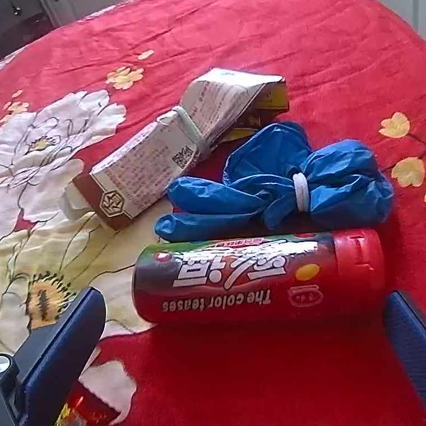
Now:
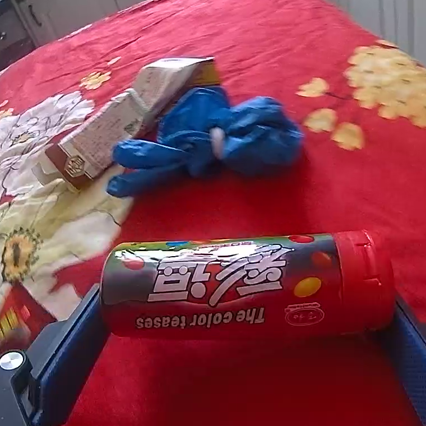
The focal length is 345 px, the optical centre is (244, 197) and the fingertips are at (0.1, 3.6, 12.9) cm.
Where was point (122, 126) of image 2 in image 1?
[170, 156]
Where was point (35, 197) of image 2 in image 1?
[61, 232]
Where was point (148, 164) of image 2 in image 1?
[212, 209]
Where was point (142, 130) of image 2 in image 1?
[194, 161]
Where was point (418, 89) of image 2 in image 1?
out of view
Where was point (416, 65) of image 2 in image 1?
out of view
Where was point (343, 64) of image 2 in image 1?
out of view
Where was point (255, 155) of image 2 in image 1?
[350, 210]
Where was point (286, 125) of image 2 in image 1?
[378, 175]
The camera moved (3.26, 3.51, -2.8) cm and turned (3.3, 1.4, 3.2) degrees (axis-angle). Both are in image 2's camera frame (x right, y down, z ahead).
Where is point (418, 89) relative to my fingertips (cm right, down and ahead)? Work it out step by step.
Match in image 1: out of view, so can't triangulate
Estimated depth ≈ 16.6 cm
Right of the camera ≈ 9.7 cm
Down from the camera ≈ -6.0 cm
From the fingertips = (right, down, depth) - fingertips = (9.7, -6.0, 16.6) - (0.1, 3.6, 12.9) = (9.6, -9.6, 3.7) cm
If I closed now, would that point be between the fingertips? no
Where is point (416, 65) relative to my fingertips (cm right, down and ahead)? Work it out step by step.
Match in image 1: out of view, so can't triangulate
Estimated depth ≈ 18.4 cm
Right of the camera ≈ 10.7 cm
Down from the camera ≈ -8.2 cm
From the fingertips = (right, down, depth) - fingertips = (10.7, -8.2, 18.4) - (0.1, 3.6, 12.9) = (10.6, -11.8, 5.5) cm
If I closed now, would that point be between the fingertips? no
